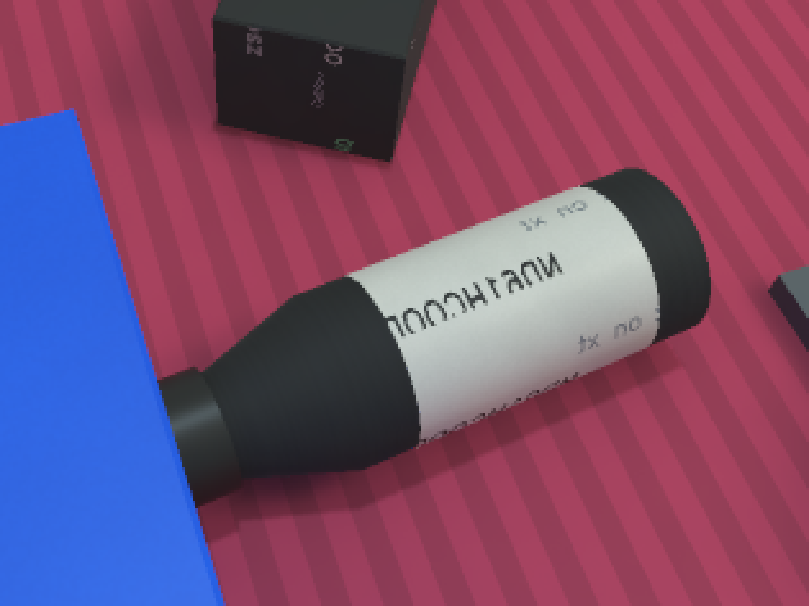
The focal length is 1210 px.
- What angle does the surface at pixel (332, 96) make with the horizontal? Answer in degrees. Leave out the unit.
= 90
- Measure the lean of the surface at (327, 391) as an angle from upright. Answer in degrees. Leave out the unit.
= 56
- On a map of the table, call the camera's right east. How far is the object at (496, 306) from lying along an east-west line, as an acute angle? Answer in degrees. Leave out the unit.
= 28
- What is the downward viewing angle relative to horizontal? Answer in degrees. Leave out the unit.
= 58
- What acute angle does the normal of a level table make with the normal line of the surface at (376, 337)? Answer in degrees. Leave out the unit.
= 10
